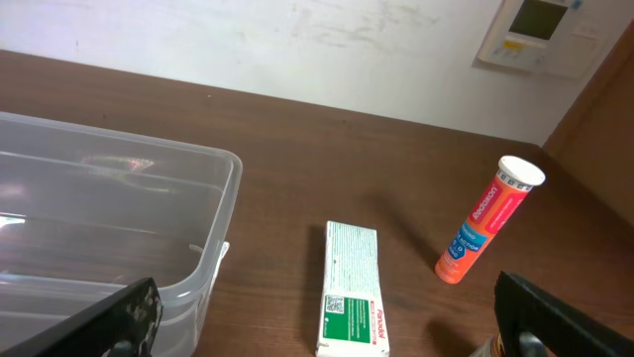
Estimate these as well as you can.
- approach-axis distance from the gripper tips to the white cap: 6.4in
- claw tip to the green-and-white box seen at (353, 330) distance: 6.1in
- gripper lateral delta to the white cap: right: 6.2in
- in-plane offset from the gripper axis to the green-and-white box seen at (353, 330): right: 1.1in, down: 4.9in
